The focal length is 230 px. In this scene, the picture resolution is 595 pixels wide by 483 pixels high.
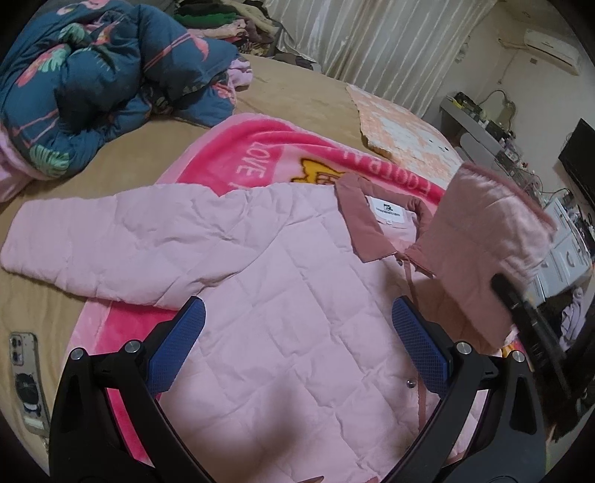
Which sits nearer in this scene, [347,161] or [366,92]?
[347,161]

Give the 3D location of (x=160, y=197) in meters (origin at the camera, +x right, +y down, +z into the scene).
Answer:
(-0.188, -0.054, 0.273)

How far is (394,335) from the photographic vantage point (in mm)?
259

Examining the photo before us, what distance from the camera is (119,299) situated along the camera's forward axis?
0.624 ft

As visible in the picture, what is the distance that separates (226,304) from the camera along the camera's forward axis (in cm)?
22.3

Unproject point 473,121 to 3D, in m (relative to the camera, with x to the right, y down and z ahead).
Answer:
(1.749, -1.139, 1.551)

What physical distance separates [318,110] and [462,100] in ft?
8.14

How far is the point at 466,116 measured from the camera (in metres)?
1.65

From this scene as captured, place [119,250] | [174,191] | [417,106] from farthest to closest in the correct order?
[417,106], [174,191], [119,250]

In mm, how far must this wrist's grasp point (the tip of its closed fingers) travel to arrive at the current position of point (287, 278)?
137

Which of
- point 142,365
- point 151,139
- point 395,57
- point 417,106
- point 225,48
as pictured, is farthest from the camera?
point 417,106

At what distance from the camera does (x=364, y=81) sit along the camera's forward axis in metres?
2.02

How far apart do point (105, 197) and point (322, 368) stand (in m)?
0.40

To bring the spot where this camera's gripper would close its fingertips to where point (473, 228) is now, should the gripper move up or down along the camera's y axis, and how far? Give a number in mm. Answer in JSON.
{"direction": "up", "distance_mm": 43}

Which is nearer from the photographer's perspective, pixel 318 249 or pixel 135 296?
pixel 135 296

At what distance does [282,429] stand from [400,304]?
0.572 ft

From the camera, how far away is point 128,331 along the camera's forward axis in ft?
0.64

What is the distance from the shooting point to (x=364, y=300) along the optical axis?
0.28 metres

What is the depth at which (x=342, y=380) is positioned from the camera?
21.0cm

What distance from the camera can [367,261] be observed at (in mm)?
320

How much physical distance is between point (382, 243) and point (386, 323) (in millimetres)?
130

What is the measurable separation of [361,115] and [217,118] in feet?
2.02

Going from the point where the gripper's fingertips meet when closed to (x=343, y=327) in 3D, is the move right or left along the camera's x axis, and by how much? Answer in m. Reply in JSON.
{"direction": "right", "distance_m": 0.054}

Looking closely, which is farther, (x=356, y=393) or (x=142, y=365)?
(x=356, y=393)

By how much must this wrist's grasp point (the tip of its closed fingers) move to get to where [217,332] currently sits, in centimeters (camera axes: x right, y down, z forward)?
(-7.8, 6.1, 7.2)

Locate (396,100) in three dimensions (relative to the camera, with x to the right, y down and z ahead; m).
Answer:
(1.155, -1.581, 2.133)

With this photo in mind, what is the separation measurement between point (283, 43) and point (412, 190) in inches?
87.83
